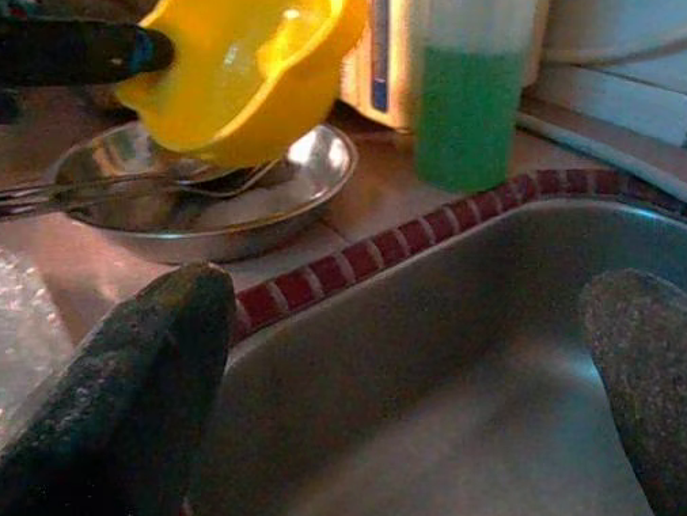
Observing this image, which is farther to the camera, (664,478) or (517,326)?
(517,326)

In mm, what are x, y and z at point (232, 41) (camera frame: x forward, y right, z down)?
(297, -60, -117)

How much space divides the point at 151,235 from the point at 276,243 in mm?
61

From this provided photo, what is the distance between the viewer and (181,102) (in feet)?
0.97

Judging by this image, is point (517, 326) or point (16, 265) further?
point (517, 326)

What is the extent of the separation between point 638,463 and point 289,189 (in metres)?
0.27

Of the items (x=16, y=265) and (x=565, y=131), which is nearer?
(x=16, y=265)

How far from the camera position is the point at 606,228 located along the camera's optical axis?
0.34 m

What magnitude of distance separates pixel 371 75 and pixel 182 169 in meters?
0.14

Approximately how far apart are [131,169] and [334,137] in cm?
12.1

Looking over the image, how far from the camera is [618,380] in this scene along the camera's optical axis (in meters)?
0.08

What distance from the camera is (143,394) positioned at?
0.212 feet

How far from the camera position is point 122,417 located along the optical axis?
61 mm

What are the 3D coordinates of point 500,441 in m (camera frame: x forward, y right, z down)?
(0.360, 0.106, 0.124)

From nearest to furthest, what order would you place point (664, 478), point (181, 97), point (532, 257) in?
point (664, 478)
point (181, 97)
point (532, 257)

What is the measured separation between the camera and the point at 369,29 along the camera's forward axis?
1.141ft

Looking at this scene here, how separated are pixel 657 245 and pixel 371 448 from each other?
0.723ft

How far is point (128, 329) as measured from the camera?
0.07 meters

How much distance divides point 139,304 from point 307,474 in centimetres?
26.3

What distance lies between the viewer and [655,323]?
0.07 meters

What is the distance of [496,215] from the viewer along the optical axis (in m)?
0.33

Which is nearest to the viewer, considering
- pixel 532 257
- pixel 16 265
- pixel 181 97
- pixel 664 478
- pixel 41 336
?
pixel 664 478

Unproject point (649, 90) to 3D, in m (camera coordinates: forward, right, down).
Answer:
(0.391, 0.229, -0.125)
